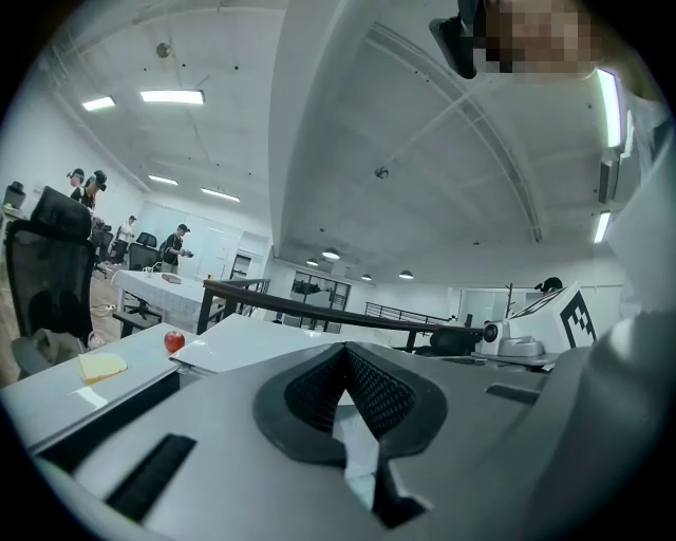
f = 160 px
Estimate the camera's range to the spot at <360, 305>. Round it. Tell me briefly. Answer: Somewhere near 6.0 m.
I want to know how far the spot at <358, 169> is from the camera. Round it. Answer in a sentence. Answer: The camera is 2.6 m from the spot at <358, 169>.
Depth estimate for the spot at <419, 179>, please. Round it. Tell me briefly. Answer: About 2.5 m from the camera.
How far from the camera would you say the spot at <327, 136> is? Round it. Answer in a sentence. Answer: That's 2.1 m.
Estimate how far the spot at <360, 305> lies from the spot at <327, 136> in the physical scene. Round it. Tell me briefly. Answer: Just about 5.4 m.
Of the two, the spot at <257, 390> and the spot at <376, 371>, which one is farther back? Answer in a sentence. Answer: My answer is the spot at <376, 371>.
